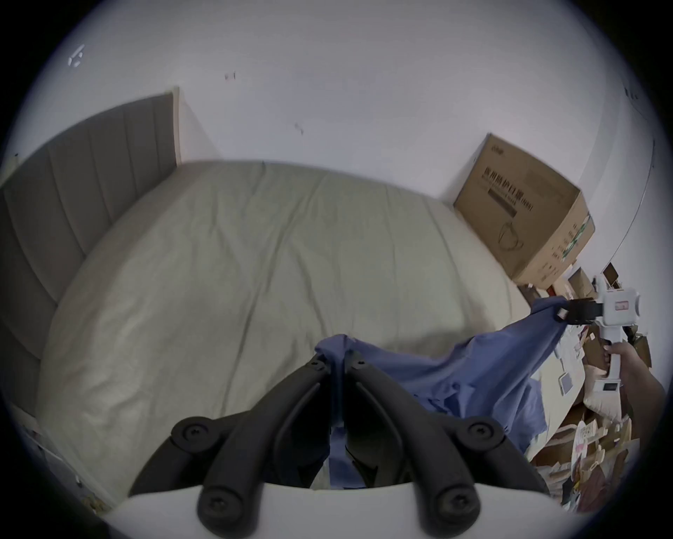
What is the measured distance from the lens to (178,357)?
0.710ft

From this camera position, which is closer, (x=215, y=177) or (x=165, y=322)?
(x=165, y=322)

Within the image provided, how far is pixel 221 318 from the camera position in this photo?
280 mm

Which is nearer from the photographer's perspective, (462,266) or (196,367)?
(196,367)

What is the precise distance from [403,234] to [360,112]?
569 mm

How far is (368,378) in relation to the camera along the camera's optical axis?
7.7 centimetres

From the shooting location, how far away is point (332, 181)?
73.4cm

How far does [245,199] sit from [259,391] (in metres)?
0.50

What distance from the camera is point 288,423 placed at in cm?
5.4

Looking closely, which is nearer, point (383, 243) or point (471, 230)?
point (383, 243)

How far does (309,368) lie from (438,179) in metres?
1.12

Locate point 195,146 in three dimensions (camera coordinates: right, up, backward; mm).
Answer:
(-669, 584, -663)

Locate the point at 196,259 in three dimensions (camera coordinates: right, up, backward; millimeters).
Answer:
(-282, 22, -339)

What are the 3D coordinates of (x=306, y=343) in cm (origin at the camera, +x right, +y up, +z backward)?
(-4.7, -11.2, -29.2)

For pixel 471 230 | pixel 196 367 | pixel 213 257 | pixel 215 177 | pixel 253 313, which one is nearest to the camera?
pixel 196 367

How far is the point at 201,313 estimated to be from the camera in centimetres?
27.4

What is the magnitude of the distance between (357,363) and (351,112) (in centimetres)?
91.1

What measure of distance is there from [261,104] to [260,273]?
751 millimetres

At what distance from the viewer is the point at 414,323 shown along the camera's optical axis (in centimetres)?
36.5

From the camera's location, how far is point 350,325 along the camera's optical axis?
33.2cm

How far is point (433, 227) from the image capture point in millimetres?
689

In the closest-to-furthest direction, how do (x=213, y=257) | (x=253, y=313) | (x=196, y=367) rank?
1. (x=196, y=367)
2. (x=253, y=313)
3. (x=213, y=257)

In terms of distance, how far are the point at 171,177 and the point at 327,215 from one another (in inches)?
25.97
